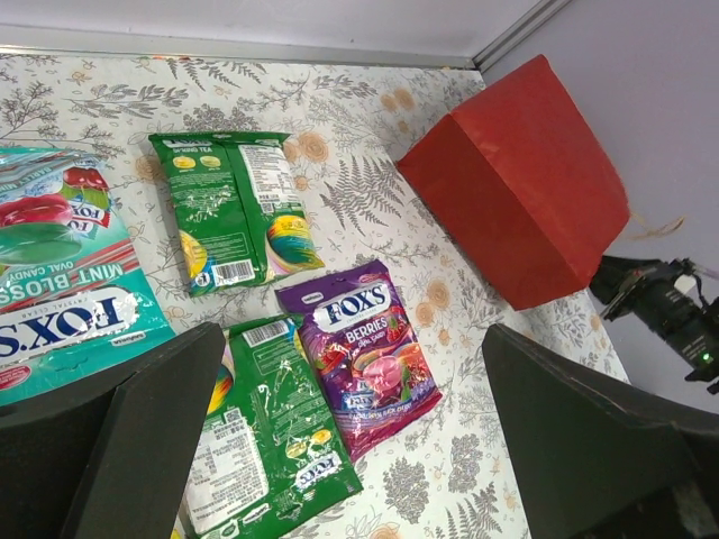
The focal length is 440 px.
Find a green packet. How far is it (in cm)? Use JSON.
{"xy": [243, 225], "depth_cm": 39.4}
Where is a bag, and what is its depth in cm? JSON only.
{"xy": [357, 337], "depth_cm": 43.4}
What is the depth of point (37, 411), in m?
0.073
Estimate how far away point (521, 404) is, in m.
0.116
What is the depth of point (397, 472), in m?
0.438
